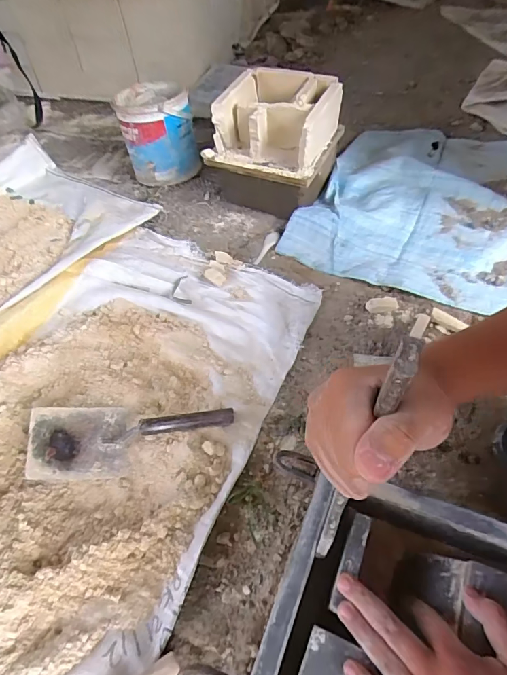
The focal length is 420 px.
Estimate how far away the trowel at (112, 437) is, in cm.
60.4
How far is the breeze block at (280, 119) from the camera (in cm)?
89.1
